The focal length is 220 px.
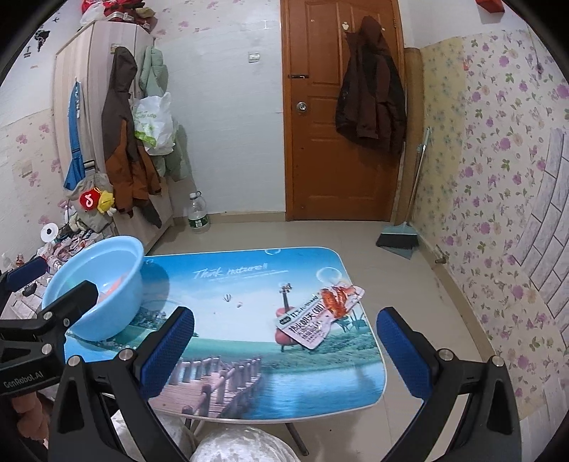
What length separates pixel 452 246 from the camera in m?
1.033

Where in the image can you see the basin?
[107,284]

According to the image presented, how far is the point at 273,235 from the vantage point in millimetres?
1630

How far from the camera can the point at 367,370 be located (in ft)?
0.791

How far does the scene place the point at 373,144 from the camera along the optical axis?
4.247ft

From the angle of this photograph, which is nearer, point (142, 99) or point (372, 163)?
point (142, 99)

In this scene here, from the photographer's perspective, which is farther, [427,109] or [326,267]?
[427,109]

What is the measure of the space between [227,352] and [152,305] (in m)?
0.188

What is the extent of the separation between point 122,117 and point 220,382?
1.218 m

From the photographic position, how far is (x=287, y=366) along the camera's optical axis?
258mm

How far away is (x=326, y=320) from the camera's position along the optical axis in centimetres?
31.0

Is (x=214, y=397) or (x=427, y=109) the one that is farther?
(x=427, y=109)

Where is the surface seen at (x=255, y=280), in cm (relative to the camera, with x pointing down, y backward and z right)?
(7.0, -41.2, -5.6)

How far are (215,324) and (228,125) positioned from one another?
148.1 centimetres

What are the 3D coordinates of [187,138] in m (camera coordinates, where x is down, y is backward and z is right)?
(-0.809, -1.415, -0.756)

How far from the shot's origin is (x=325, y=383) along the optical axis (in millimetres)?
233

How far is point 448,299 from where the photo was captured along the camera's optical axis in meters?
0.979

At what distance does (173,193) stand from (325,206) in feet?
4.267
